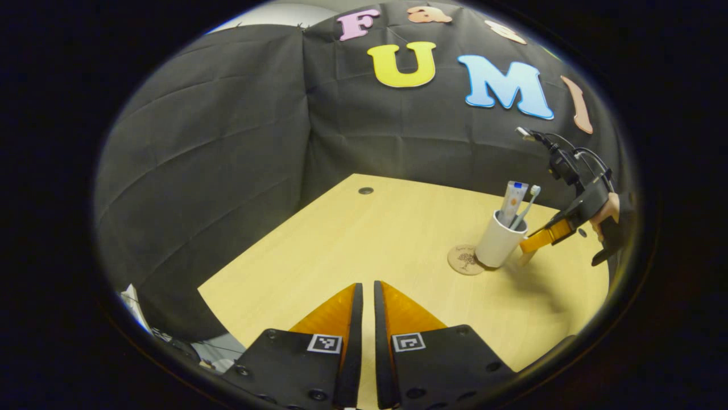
Query: So which is further, pixel [397, 236] or pixel [303, 203]?
Result: pixel [303, 203]
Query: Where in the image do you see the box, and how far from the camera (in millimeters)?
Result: box not visible
Query: Please report how much more distance separates the camera from pixel [295, 221] than from the coaster near [463, 260]. (in millimeters)
Result: 197 millimeters
Query: When you look at this photo, can you tell me which of the two, pixel [496, 124] or pixel [387, 278], is positioned farther away from the camera that took it?
Result: pixel [496, 124]
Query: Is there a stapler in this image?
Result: nope
